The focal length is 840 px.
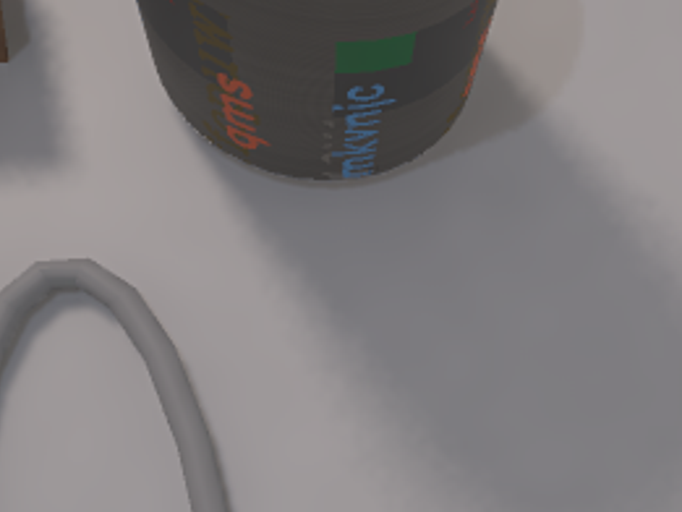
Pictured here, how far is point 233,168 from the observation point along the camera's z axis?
201mm

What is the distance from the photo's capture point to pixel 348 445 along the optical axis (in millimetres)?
178

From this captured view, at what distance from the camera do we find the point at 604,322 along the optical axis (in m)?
0.190

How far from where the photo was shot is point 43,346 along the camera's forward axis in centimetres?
18.5

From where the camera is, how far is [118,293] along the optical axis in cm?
18.2

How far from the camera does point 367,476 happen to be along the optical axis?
0.175 m

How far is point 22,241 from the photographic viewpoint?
193 millimetres

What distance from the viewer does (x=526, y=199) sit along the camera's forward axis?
0.661 feet

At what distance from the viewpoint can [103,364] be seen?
183mm
